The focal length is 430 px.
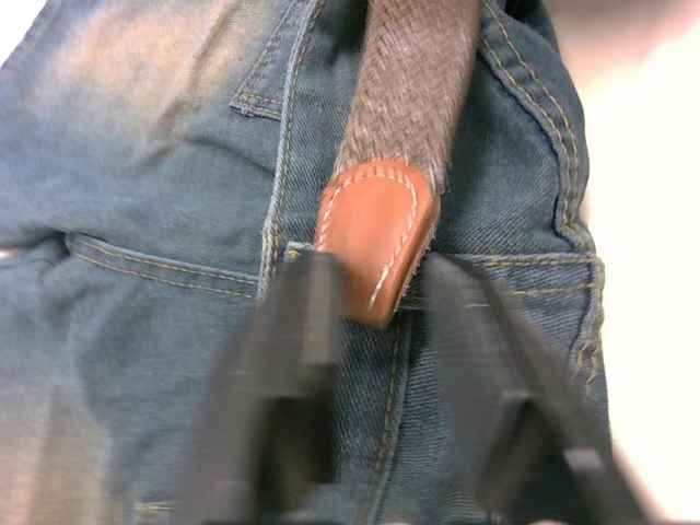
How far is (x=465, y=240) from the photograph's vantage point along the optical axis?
114 millimetres

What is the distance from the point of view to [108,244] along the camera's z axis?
0.161 metres

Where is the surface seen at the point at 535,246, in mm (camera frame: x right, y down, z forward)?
(48, -4, 111)

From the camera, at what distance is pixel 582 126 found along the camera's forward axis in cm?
12.4

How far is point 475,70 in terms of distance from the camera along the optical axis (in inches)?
5.01

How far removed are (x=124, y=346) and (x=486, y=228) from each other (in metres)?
0.123

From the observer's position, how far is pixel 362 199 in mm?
101

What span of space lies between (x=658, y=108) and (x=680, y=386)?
0.312 feet

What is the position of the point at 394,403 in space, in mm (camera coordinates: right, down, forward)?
(11, 35, 107)

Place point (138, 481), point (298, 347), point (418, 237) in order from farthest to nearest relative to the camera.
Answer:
1. point (138, 481)
2. point (418, 237)
3. point (298, 347)

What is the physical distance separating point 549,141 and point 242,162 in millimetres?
107

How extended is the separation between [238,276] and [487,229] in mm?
76

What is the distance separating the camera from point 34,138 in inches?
9.37

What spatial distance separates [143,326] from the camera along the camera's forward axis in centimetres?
14.5

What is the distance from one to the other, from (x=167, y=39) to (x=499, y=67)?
176mm

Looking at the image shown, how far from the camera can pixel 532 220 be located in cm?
11.3

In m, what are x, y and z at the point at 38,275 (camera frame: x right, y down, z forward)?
(-0.128, 0.005, 0.177)

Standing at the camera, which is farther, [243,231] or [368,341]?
[243,231]

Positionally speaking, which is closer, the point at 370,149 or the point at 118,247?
the point at 370,149

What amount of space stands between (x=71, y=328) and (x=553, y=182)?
0.173m

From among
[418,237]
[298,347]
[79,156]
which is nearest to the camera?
[298,347]

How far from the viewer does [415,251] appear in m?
0.097

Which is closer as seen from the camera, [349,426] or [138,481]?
[349,426]
